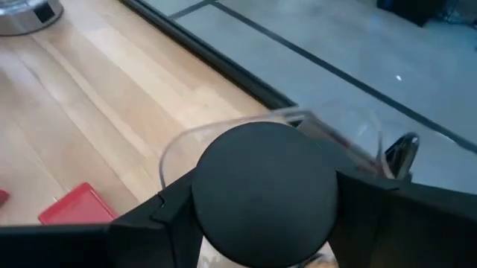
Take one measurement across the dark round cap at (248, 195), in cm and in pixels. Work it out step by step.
Actual size ≈ 4.6 cm
Edge pixels: (192, 195), (337, 195)
Size in the image = 337 - 192 = 145 px
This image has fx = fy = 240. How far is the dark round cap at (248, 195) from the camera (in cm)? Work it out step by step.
Depth = focal length * actual size / size in the image = 240 * 4.6 / 145 = 7.6 cm
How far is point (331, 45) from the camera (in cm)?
183.8
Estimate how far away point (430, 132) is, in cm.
141.3
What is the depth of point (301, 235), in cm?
7.3
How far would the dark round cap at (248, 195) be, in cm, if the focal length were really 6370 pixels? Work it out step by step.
Depth = focal length * actual size / size in the image = 6370 * 4.6 / 145 = 202.1 cm
